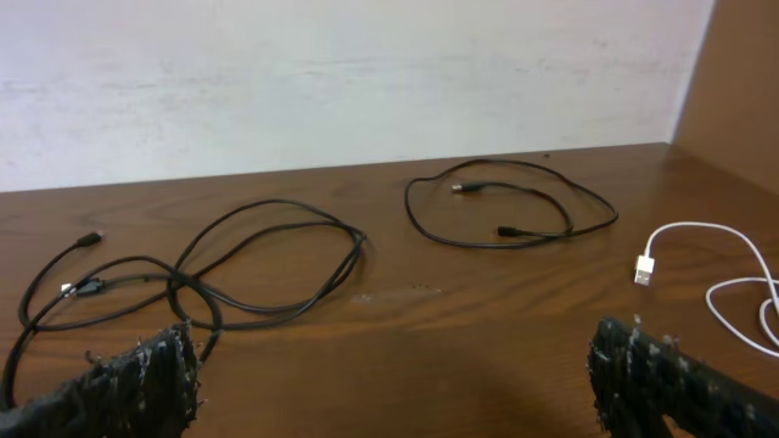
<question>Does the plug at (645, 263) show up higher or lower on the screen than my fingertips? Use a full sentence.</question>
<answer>The plug at (645, 263) is higher in the shot.</answer>
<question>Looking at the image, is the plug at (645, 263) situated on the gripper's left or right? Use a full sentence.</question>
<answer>To center on the plug at (645, 263), the arm must translate right.</answer>
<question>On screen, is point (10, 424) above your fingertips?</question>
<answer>No.</answer>
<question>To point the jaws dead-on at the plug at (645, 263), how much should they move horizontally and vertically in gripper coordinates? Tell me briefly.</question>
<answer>Move the gripper 23.8 cm right and 11.7 cm down.</answer>
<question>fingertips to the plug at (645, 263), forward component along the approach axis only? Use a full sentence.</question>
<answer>Measured along the approach axis, the fingertips are short of the plug at (645, 263) by 24.1 cm.</answer>
